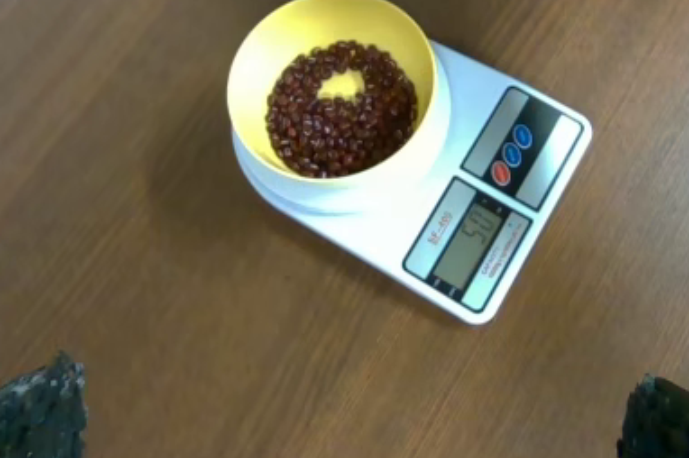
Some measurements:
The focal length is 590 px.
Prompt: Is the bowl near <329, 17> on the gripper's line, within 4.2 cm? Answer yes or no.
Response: Yes.

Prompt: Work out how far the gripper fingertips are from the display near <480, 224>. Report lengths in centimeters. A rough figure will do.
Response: 28 cm.

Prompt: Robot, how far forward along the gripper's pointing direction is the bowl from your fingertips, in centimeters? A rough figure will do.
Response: 30 cm.

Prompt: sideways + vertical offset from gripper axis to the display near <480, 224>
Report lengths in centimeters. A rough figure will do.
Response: 7 cm to the right, 10 cm down.

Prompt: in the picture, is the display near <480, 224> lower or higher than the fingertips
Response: Higher.

